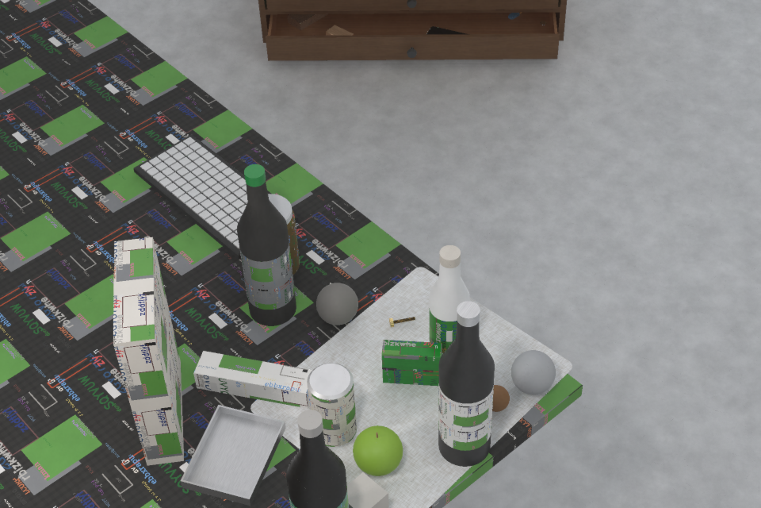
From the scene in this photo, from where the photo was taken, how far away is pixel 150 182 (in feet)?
7.57

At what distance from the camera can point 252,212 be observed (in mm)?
1930

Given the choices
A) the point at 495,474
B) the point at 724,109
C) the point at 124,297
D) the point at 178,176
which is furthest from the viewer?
the point at 724,109

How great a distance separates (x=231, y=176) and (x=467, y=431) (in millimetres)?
722

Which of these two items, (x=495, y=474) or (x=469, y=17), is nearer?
(x=495, y=474)

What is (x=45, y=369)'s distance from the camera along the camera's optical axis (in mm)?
2036

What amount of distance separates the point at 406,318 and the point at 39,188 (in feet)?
2.38

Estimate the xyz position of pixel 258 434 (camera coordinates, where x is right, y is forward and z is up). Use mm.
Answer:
(-180, 1935, -267)

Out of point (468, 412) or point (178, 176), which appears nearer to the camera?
point (468, 412)

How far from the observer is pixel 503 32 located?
3.81m

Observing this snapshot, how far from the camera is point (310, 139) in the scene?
3541 millimetres

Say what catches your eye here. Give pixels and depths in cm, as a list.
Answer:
- bottle (465, 393): 176.3 cm

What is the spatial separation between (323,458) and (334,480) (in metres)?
0.04

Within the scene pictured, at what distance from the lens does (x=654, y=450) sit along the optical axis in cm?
281.3

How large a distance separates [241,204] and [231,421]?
0.45 metres

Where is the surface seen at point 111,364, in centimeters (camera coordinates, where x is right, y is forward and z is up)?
(-42.0, 203.9, -17.3)

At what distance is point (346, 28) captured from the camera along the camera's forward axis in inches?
151.26

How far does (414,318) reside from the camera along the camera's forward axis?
2.07 m
